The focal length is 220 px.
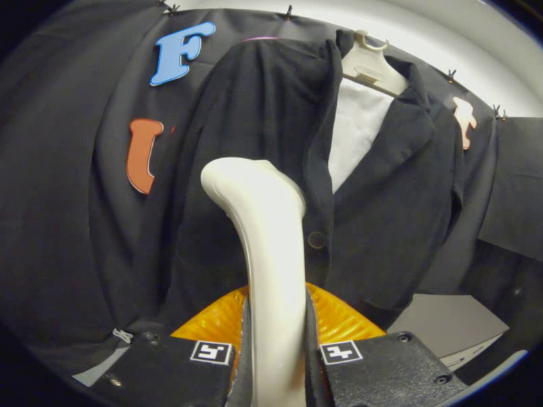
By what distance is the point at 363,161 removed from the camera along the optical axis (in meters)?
0.222

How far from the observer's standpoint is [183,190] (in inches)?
10.04

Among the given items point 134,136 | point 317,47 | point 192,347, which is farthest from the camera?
point 134,136

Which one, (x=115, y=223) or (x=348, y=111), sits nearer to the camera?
(x=348, y=111)

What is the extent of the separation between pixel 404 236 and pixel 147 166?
0.760 meters

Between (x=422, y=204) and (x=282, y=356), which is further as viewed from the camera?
(x=422, y=204)

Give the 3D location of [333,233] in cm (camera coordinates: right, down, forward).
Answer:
(6.7, 3.8, 23.4)

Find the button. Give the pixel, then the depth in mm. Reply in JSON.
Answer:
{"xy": [316, 240], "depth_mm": 230}

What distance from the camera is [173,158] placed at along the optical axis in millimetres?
259

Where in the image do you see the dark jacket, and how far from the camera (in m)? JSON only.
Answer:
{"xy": [262, 122], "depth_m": 0.234}

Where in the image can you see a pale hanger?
(370, 64)

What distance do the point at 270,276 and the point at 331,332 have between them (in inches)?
1.83

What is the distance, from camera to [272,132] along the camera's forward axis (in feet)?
0.760

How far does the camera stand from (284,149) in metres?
0.236

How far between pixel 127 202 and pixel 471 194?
1458 mm

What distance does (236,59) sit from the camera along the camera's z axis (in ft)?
0.780

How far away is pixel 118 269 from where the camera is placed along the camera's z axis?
78.0 centimetres

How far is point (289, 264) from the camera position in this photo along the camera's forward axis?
11.6 centimetres

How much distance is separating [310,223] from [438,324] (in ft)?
1.562

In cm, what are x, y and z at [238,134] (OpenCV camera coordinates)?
(-3.7, -8.7, 23.3)
